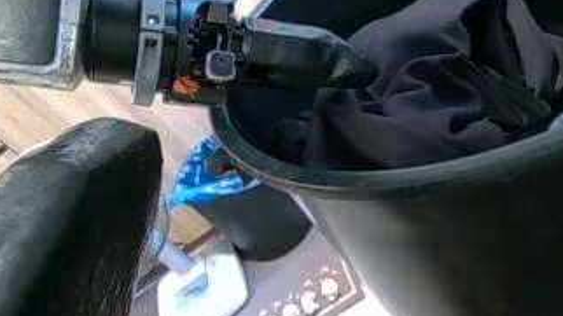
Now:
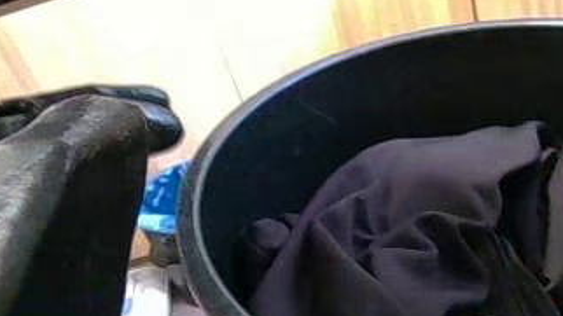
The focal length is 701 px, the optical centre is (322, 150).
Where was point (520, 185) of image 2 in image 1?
[482, 22]
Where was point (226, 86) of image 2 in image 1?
hidden
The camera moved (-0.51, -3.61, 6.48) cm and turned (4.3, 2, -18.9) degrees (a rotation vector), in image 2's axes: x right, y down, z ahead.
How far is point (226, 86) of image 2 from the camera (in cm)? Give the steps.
Same point in image 1: hidden, so can't triangulate
Estimated depth: about 143.3 cm
